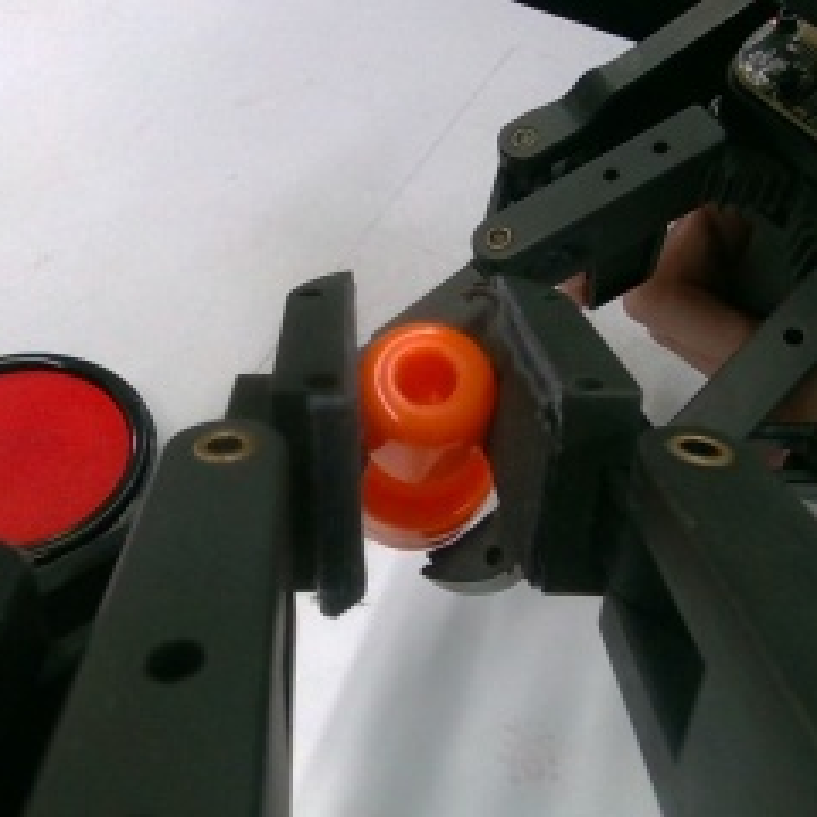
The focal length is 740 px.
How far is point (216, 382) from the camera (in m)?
0.231
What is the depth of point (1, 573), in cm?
6.0
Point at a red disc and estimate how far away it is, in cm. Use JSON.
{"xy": [22, 451], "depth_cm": 19.2}
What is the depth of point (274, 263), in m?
0.268
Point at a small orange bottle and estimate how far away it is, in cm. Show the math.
Pixel: (427, 382)
Edge pixels: (428, 325), (428, 546)
Span in the image = 546 - 325 = 221 px
Actual span ≈ 3.3 cm
Depth = focal length · actual span / span in the image = 740 · 3.3 / 221 = 11.0 cm
